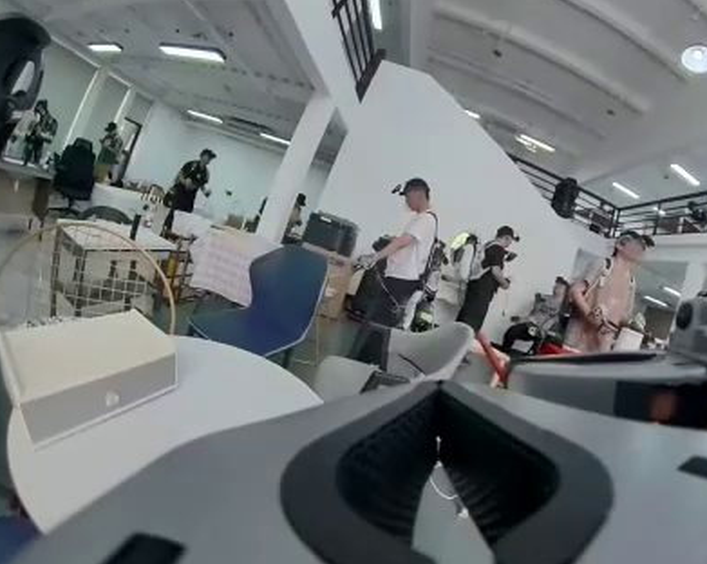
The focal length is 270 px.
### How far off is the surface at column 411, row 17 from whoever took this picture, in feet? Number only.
11.5

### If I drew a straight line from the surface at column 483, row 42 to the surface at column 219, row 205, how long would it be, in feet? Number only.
20.7

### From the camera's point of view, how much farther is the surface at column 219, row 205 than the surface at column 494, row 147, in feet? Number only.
6.7

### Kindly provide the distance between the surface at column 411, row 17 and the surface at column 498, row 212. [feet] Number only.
12.8

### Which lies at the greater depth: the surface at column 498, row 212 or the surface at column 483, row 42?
surface at column 483, row 42

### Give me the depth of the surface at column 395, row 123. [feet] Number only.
11.6

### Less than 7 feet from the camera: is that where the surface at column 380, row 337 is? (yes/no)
Yes.

